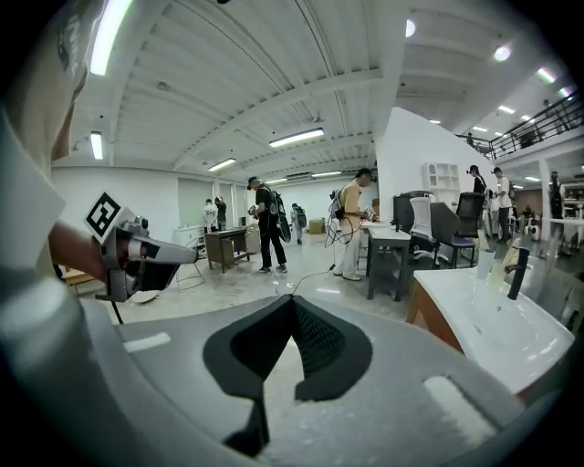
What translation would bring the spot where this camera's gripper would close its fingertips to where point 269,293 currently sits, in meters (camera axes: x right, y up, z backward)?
(-0.296, -0.807, -1.660)

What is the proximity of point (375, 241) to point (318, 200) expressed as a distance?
3.93m

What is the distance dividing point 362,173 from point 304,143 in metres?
2.31

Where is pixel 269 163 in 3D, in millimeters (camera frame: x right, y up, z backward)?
(-760, 2275, -4410)

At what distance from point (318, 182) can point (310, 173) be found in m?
0.46

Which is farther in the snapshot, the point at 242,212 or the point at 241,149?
the point at 242,212

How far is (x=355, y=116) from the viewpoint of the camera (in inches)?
80.68

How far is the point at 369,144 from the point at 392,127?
2.410 feet

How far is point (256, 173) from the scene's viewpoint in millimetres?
5143

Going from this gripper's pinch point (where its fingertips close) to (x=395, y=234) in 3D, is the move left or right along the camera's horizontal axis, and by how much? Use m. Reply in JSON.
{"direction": "right", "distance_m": 1.171}

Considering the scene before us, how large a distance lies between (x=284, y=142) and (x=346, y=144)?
1510 mm

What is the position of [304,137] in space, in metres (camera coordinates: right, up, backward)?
(0.242, 1.815, -2.386)

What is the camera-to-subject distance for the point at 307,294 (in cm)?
172.1

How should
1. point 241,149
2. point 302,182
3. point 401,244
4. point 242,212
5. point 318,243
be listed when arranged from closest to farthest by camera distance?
1. point 401,244
2. point 241,149
3. point 318,243
4. point 302,182
5. point 242,212

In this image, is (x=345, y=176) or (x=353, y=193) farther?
(x=345, y=176)

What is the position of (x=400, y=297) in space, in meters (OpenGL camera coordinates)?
(1.240, -0.776, -1.246)

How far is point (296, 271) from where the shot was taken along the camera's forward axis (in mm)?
2433

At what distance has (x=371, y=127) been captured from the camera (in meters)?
2.33

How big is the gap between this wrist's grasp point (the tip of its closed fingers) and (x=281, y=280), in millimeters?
2152

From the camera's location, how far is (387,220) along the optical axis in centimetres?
246.4

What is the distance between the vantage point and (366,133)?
8.527 feet

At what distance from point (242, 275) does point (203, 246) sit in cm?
294.6

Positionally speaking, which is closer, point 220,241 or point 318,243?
point 220,241

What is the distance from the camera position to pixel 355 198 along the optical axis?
162.4cm

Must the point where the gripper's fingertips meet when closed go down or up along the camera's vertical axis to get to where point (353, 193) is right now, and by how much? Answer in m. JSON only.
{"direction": "up", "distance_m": 0.511}

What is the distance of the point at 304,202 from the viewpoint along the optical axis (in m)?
5.15

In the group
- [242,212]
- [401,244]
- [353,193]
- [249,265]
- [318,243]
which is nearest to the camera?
[401,244]
